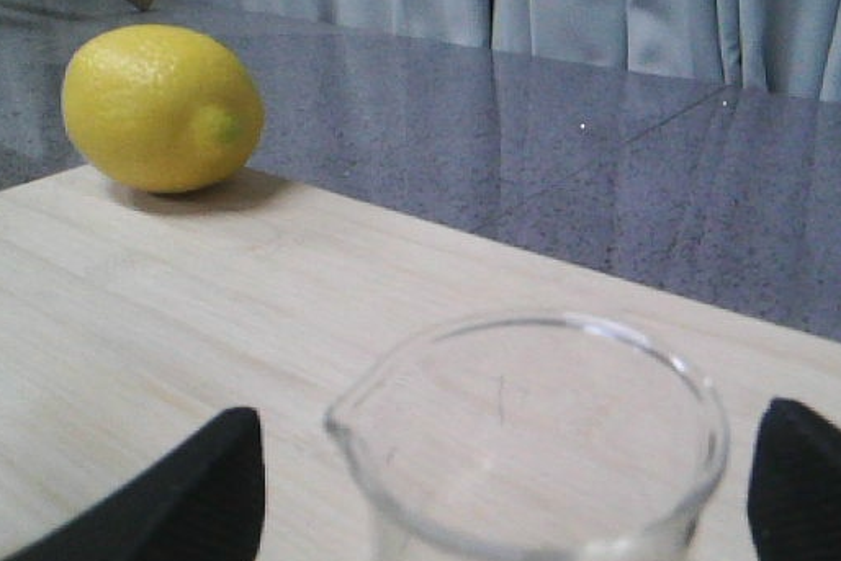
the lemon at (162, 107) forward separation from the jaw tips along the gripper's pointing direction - 186 mm
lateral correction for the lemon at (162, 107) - left
